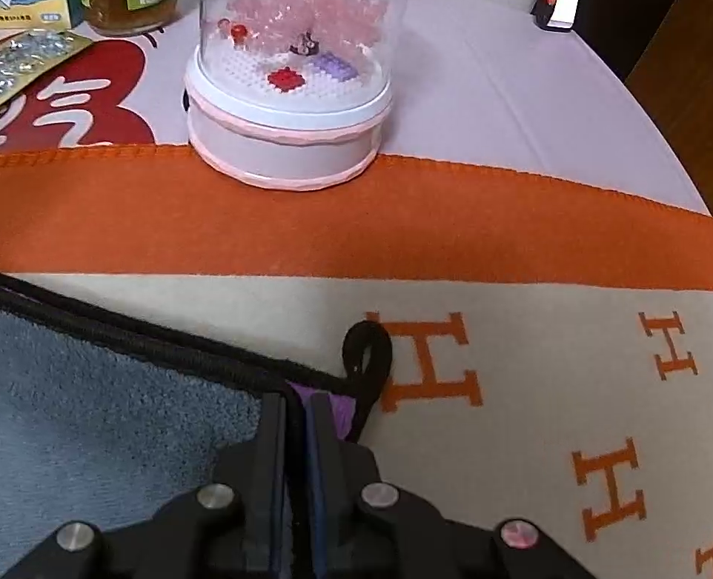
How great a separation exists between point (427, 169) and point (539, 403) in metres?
0.138

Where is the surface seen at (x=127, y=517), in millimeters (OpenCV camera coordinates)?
(-73, 77, 123)

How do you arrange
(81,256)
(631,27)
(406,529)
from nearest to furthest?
(406,529) < (81,256) < (631,27)

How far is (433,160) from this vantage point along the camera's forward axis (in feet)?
0.831

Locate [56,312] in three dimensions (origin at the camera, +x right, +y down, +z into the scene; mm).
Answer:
(-115, 9, 148)

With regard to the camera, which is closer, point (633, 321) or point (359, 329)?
point (359, 329)

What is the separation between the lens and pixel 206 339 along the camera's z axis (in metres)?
0.161

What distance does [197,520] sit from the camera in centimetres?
6.8

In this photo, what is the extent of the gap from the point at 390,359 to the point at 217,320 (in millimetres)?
71

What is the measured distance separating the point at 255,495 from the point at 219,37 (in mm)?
185

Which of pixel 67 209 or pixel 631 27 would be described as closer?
pixel 67 209

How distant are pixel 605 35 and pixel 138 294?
259.8 centimetres

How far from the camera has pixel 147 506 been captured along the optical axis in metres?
0.126

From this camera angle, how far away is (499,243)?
0.233 m

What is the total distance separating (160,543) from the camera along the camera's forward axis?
0.199 feet

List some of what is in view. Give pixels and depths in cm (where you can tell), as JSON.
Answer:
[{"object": "clear dome", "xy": [306, 1]}, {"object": "cream blanket", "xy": [589, 369], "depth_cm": 20.9}]

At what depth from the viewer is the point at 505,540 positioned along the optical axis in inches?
2.69

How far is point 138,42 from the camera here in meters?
0.261
